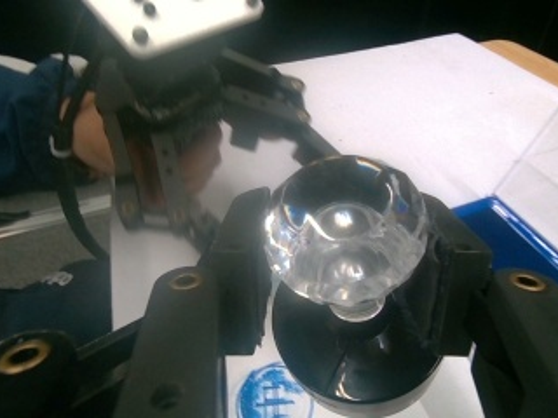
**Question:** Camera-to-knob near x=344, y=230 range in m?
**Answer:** 0.08m.

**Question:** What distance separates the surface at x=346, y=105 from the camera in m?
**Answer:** 0.41m.

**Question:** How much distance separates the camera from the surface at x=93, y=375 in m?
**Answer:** 0.06m.

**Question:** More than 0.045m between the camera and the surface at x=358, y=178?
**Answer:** Yes.

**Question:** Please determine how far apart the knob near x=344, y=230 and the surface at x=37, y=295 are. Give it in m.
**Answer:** 0.29m.

